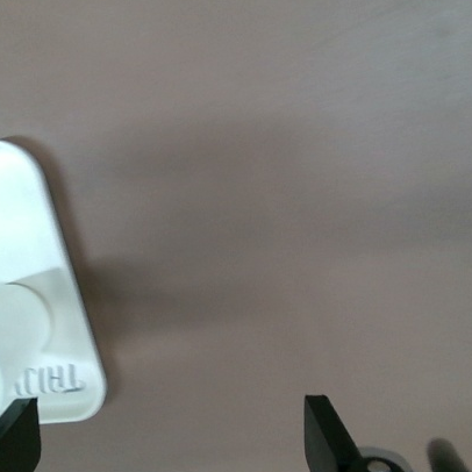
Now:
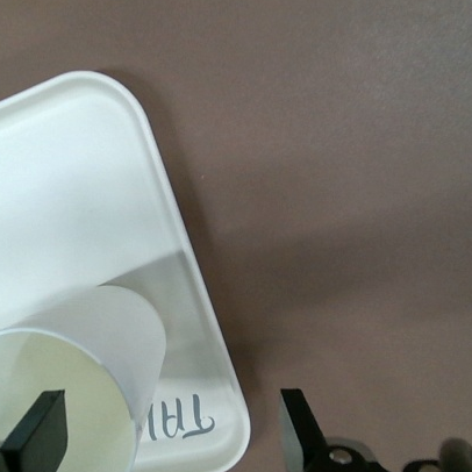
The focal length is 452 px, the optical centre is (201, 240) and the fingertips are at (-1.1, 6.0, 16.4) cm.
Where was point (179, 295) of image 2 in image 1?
[62, 295]
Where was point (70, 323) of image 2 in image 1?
out of view
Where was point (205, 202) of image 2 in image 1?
[82, 234]
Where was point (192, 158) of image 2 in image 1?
[75, 203]
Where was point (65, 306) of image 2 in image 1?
out of view
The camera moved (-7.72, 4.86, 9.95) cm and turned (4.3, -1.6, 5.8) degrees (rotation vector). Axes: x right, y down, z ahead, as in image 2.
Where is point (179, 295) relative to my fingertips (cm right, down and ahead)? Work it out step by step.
Same point in image 1: (62, 295)
Lens distortion: small
With the camera's turn undone = (62, 295) rotated by (-4.3, 1.6, -5.8) degrees = (82, 342)
Disparity in x = 82 - 179 = -97 px
Pixels from centre = 82 - 201 = -119 px
Depth = (focal length · move right - pixels from centre · move ahead) / disparity = (452 · (-7.72) - (-119) · 9.95) / (-97) = (-3489.44 - (-1184.05)) / (-97) = -2305.39 / (-97) = 23.8 cm
Right of the camera = (x - centre x) · depth / focal length = (179 - 201) · 23.8 / 452 = -1.2 cm
Down from the camera = (y - centre y) · depth / focal length = (295 - 240) · 23.8 / 452 = 2.9 cm
Offset = (right, down, depth) - fingertips = (-1.2, 2.9, 23.8) - (-1.1, 6.0, 16.4) = (-0.1, -3.1, 7.4) cm
Between the fingers? no
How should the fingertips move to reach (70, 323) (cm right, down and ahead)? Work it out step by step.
Same point in image 1: out of view, so can't triangulate
Estimated depth ≈ 16.9 cm
Right of the camera = (x - centre x) · depth / focal length = (70 - 201) · 16.9 / 452 = -4.9 cm
Down from the camera = (y - centre y) · depth / focal length = (323 - 240) · 16.9 / 452 = 3.1 cm
Offset = (right, down, depth) - fingertips = (-4.9, 3.1, 16.9) - (-1.1, 6.0, 16.4) = (-3.8, -2.9, 0.5) cm
Between the fingers? no
